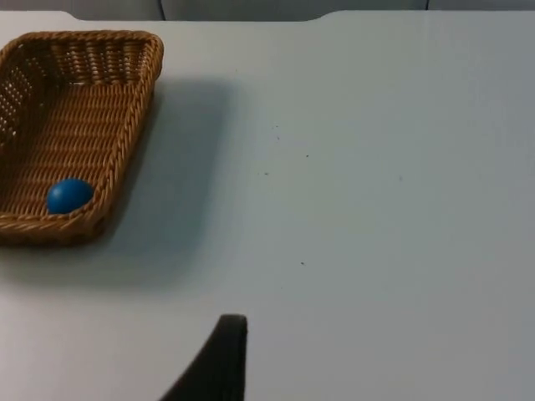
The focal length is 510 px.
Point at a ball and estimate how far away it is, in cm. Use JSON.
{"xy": [69, 196], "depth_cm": 47.7}
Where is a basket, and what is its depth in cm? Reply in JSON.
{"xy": [143, 93], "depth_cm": 55.2}
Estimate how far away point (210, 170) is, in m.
0.541
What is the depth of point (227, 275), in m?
0.452
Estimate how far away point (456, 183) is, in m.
0.502
